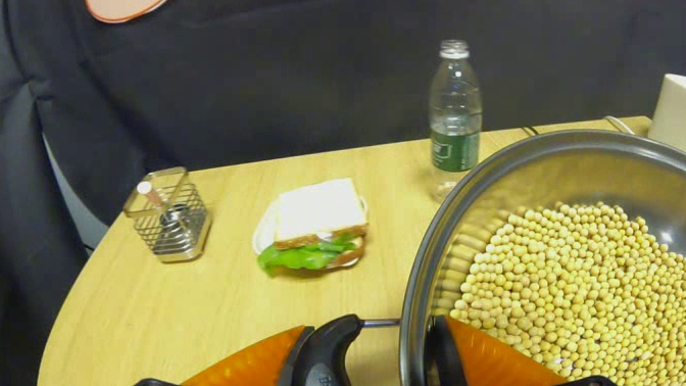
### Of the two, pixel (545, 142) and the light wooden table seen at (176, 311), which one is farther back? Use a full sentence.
Comparing how far pixel (545, 142) and the light wooden table seen at (176, 311) are from the camera, the farther is the light wooden table seen at (176, 311).

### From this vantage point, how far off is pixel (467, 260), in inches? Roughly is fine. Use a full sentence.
Pixel (467, 260) appears at a camera distance of 7 in.

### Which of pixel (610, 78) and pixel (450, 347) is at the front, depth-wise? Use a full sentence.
In the depth comparison of pixel (610, 78) and pixel (450, 347), the closer one is pixel (450, 347).

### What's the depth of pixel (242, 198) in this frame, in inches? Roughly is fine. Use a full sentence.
The distance between the lens and pixel (242, 198) is 18 in.

